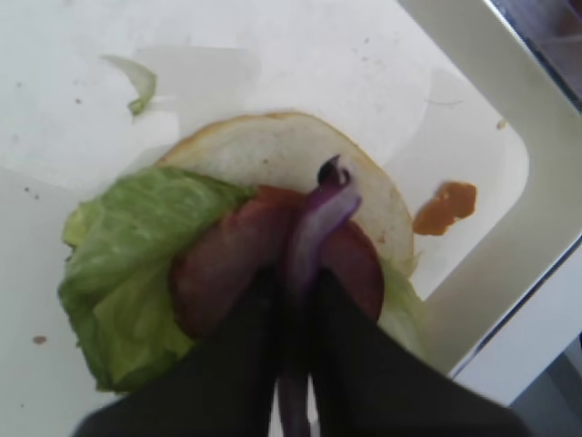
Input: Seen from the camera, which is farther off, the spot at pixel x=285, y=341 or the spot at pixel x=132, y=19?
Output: Between the spot at pixel x=285, y=341 and the spot at pixel x=132, y=19, the object deeper in the scene is the spot at pixel x=132, y=19.
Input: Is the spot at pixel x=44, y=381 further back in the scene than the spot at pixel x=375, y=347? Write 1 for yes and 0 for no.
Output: 1
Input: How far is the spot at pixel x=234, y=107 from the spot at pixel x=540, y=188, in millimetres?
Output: The spot at pixel x=234, y=107 and the spot at pixel x=540, y=188 sit about 110 millimetres from each other.
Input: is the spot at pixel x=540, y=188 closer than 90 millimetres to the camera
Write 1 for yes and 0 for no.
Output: 0
